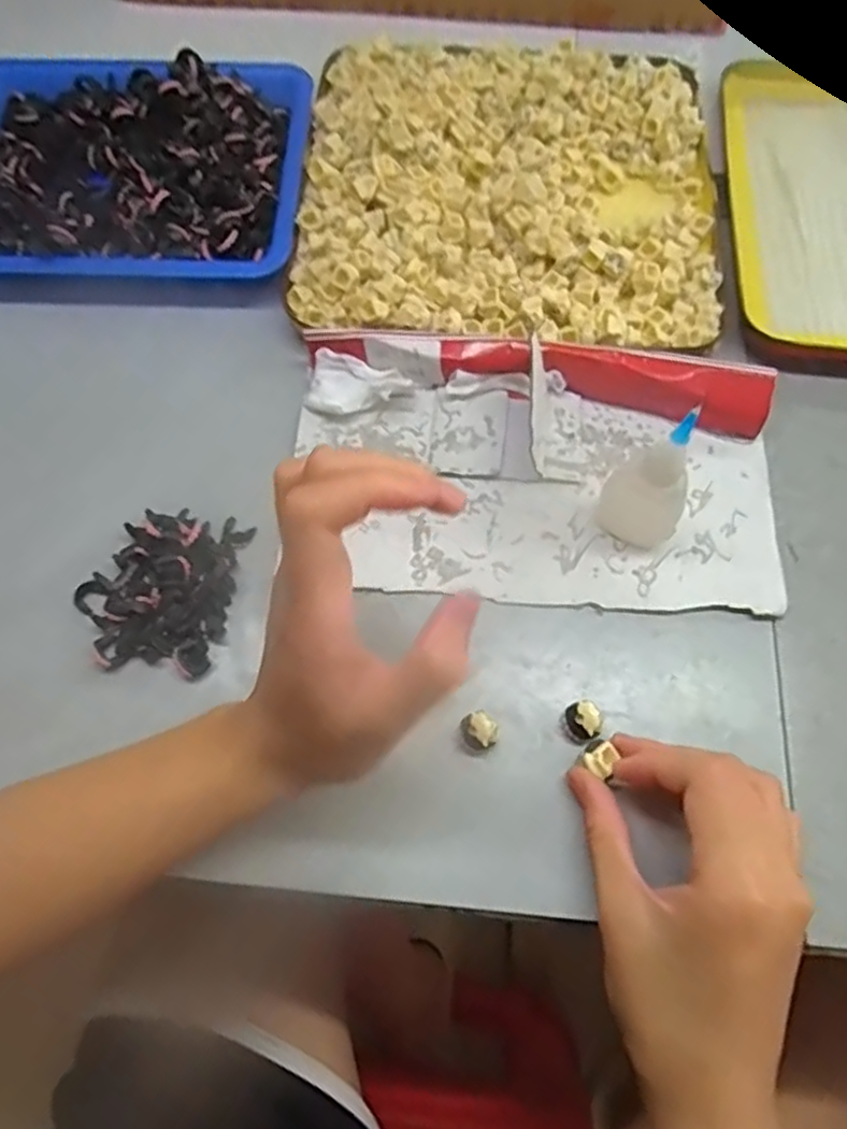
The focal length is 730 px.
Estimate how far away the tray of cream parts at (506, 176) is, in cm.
42.3
